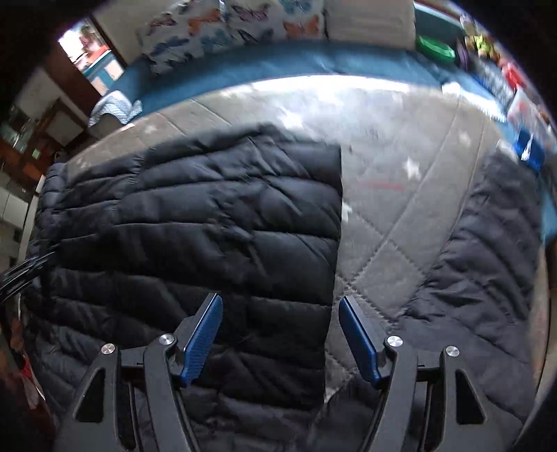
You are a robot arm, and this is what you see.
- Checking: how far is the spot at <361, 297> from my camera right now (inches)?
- Close to 5.4 in.
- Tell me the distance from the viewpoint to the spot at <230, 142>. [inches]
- Estimated at 7.3 in.
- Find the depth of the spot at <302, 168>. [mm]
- 165 mm.
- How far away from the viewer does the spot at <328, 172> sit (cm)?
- 16.3 cm from the camera.
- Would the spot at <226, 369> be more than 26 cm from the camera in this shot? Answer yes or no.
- no
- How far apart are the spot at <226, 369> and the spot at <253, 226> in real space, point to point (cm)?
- Around 10.6 cm, point to point.
